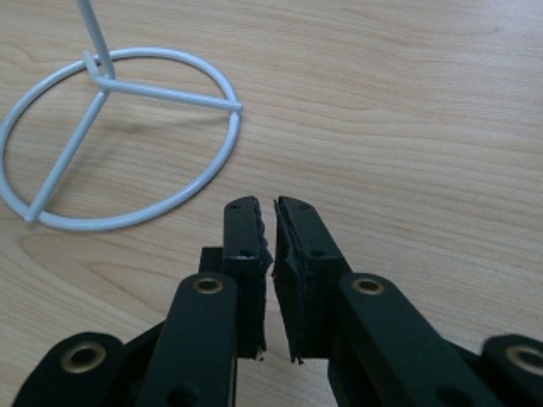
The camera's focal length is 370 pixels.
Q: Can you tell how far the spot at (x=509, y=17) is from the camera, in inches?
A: 9.8
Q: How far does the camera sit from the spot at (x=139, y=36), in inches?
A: 9.8
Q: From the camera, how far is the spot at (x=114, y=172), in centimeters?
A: 18.3
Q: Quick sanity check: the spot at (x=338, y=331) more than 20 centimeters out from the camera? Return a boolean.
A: false
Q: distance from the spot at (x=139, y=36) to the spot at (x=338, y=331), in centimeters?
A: 24.8
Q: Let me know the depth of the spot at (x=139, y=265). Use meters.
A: 0.155
